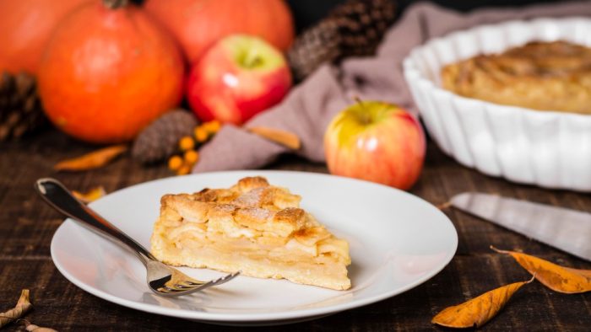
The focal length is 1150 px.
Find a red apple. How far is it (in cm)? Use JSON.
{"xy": [237, 79], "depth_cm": 86.4}
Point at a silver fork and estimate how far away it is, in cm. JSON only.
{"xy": [105, 228], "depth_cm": 62.8}
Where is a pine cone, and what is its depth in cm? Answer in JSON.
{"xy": [163, 136], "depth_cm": 81.6}
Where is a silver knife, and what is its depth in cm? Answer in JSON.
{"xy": [532, 221], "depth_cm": 68.5}
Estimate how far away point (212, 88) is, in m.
0.866
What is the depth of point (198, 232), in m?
0.625
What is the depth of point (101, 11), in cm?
83.8
